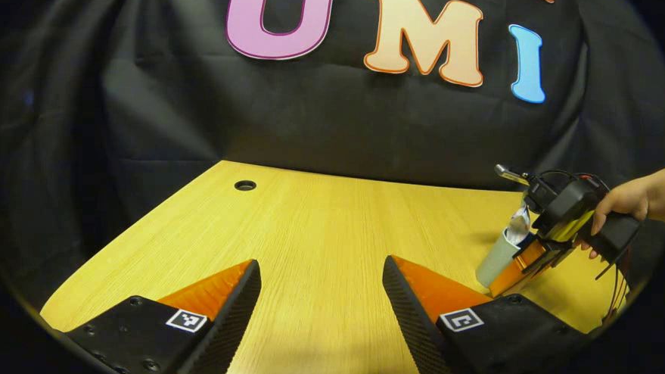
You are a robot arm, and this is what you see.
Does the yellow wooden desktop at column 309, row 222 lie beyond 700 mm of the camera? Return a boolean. false
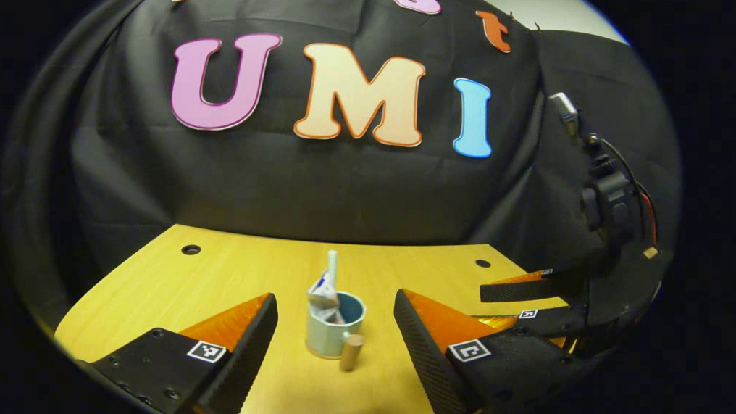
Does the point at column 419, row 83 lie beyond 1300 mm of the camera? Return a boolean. false
